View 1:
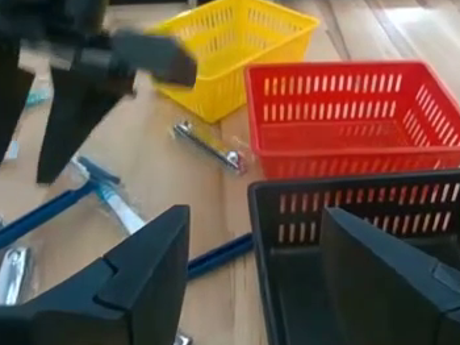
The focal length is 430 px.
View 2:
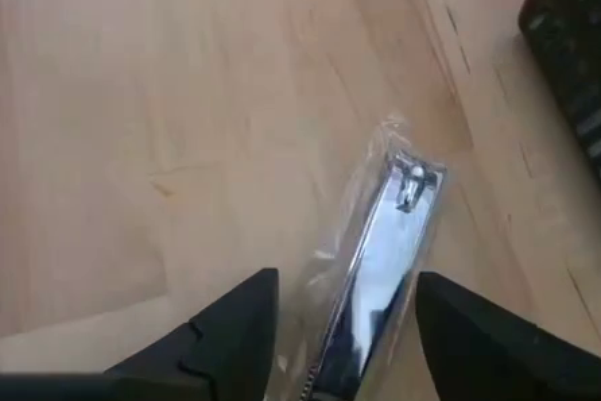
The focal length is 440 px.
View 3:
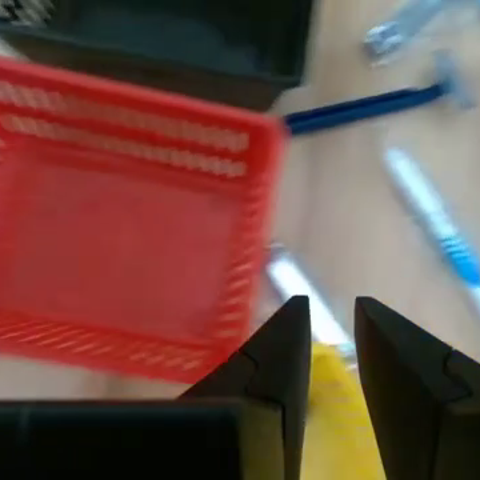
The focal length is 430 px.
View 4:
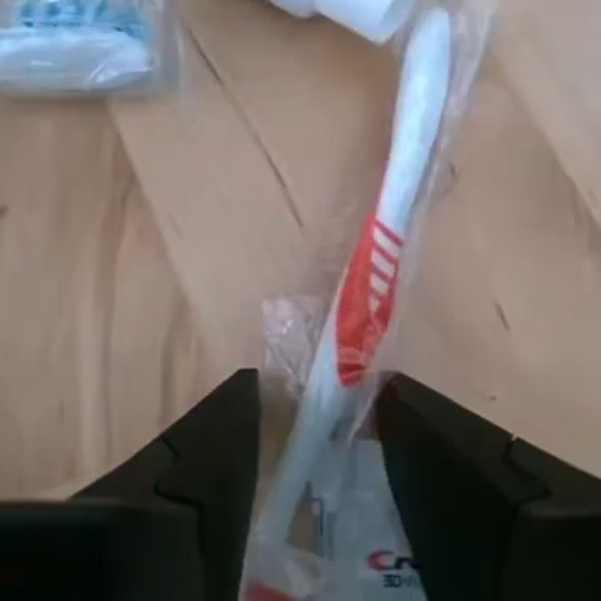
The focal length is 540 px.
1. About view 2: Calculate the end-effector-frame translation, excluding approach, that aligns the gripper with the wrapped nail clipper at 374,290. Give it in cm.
0.4 centimeters right; 0.1 centimeters down
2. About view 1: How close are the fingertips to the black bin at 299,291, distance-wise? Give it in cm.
about 16.9 centimeters
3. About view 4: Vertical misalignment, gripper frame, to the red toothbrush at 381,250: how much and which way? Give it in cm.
3.1 centimeters up
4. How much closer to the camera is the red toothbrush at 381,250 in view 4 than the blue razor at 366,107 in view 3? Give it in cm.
15.5 centimeters
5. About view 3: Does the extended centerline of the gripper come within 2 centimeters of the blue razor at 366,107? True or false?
false
